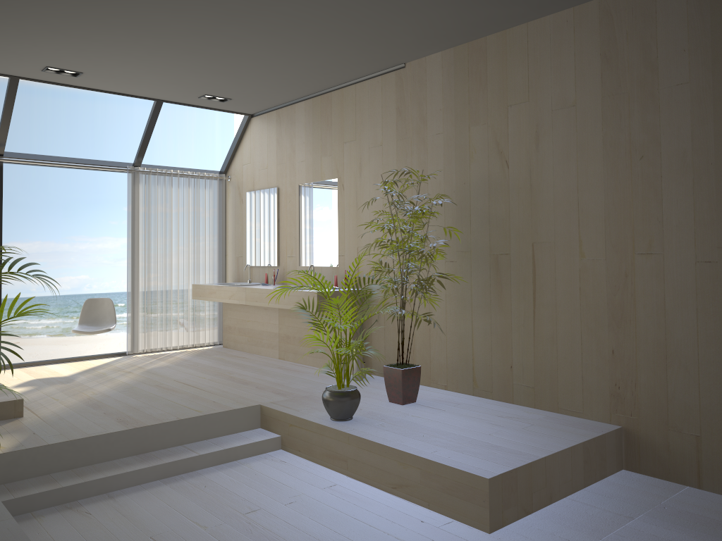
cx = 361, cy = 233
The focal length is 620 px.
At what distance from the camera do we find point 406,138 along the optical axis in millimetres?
5397

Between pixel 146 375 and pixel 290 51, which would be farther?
pixel 146 375

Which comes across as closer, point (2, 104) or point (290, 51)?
point (290, 51)

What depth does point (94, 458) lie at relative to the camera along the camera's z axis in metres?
3.80

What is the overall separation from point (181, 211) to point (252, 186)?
2.86 ft

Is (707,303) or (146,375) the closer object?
(707,303)

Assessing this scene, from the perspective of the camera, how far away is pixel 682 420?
12.0 ft

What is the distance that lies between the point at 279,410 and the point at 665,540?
250 centimetres

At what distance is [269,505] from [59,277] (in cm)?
1432

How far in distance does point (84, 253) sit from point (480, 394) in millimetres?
13932

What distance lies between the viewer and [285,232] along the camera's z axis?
22.2 feet

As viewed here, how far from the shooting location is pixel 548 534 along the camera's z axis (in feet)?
9.86

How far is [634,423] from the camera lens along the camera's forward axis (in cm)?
386

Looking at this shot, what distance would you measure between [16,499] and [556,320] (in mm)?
3402

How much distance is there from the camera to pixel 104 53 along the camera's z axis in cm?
508

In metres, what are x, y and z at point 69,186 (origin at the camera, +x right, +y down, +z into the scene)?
(-7.47, -1.20, 15.99)

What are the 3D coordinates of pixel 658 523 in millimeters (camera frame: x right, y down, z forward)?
(1486, 1451, 3113)

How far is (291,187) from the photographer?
670 centimetres

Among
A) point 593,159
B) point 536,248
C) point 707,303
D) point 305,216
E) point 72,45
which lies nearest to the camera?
point 707,303

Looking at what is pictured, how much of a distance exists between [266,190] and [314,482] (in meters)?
3.94

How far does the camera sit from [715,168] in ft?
11.6

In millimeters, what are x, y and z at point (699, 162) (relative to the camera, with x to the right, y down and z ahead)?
(1949, -408, 3599)

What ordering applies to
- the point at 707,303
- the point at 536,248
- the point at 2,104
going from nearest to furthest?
1. the point at 707,303
2. the point at 536,248
3. the point at 2,104
